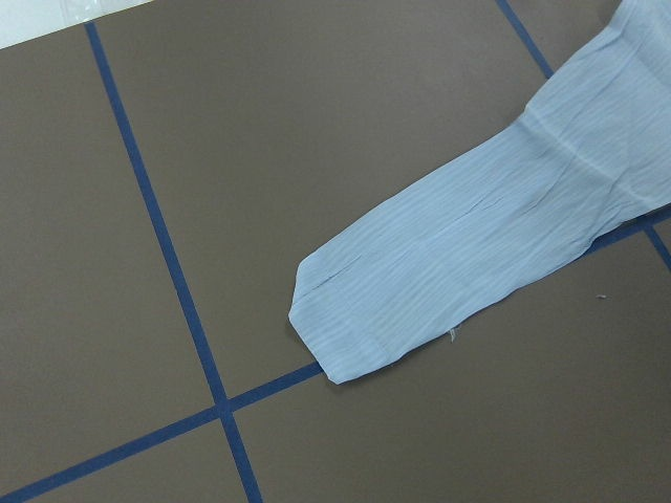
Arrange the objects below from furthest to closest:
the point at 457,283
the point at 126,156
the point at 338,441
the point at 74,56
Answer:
the point at 74,56
the point at 126,156
the point at 457,283
the point at 338,441

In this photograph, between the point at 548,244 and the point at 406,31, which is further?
the point at 406,31

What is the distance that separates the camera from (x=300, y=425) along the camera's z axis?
378 mm

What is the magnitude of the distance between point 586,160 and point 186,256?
373 millimetres

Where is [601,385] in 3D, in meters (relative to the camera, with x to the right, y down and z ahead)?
(0.215, 0.106, 0.395)

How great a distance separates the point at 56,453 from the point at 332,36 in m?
0.439

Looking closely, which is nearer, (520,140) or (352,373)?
(352,373)

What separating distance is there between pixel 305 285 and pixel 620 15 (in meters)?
0.435

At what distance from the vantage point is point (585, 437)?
1.256 feet

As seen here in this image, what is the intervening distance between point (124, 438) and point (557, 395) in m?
0.341

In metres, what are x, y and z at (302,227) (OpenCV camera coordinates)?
(-0.029, -0.023, 0.426)

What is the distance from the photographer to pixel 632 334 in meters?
0.408

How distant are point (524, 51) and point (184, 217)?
1.213 feet

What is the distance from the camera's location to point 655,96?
1.566 feet

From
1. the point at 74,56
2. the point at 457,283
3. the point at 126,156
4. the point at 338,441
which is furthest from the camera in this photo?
the point at 74,56

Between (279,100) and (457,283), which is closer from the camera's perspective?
(457,283)

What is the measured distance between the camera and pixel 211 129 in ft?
1.479

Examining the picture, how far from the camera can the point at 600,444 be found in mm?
381

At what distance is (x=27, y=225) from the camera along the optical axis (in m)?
0.418

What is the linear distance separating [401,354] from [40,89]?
1.350 ft

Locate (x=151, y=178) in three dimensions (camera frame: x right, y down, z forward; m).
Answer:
(-0.165, -0.068, 0.435)

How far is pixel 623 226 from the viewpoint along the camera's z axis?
43.8cm

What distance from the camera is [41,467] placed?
0.363 metres
